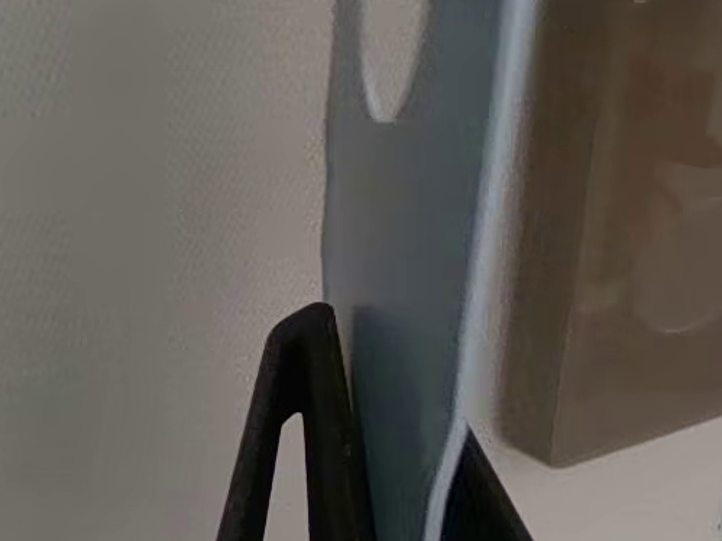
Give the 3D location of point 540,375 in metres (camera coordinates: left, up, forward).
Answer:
(-0.043, -0.026, 0.231)

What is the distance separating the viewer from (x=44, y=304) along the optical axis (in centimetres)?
17.0

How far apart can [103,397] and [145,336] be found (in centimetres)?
1.6

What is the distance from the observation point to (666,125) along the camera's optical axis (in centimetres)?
20.1

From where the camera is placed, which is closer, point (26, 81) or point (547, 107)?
point (26, 81)

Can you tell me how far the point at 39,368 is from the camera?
175mm

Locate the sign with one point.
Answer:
[411, 275]

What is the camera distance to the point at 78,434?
0.187 meters

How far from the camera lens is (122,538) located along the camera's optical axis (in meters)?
0.205

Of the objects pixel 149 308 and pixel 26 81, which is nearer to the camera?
pixel 26 81

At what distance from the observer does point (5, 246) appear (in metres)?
0.161

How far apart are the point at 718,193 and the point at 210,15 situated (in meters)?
0.119

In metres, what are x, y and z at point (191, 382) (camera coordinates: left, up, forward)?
(0.036, -0.024, 0.195)

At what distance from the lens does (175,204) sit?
6.86 inches

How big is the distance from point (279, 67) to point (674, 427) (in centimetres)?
14.8

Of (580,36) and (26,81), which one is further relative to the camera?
(580,36)

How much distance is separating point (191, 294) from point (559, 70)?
0.278 ft

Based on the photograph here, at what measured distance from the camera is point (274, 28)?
0.168 meters
